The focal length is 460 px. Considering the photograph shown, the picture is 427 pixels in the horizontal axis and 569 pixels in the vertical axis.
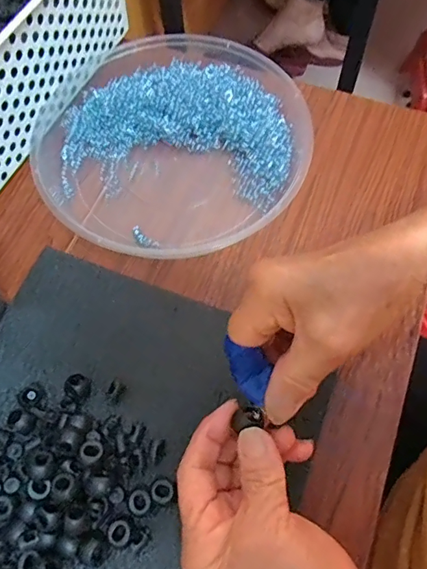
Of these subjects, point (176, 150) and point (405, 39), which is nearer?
point (176, 150)

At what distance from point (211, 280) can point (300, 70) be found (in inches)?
34.36

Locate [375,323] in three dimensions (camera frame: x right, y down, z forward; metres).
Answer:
(0.077, 0.018, 0.216)

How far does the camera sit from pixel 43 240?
39.0 centimetres

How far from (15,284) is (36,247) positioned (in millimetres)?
38

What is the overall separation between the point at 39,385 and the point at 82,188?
176 millimetres

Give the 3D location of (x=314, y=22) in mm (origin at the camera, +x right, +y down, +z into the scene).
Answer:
(223, -579, 1009)

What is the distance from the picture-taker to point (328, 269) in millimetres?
222

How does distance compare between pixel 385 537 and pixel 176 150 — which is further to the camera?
pixel 176 150

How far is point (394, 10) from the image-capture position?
126.3 centimetres

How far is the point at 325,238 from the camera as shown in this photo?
1.273ft

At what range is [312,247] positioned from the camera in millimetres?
386

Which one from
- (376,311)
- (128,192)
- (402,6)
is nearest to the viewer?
(376,311)

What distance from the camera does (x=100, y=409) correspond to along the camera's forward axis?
31.7cm

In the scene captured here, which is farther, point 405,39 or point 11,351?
point 405,39

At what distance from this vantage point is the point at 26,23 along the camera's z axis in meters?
0.353

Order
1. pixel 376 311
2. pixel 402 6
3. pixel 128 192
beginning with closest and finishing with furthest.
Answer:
pixel 376 311
pixel 128 192
pixel 402 6

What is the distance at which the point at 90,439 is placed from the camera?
291 mm

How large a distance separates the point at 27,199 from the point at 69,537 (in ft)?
0.915

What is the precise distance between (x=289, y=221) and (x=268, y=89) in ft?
0.437

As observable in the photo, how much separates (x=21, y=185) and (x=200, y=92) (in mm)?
183

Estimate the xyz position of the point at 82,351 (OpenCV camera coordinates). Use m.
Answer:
(-0.097, 0.050, 0.339)

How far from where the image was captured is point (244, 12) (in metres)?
1.280
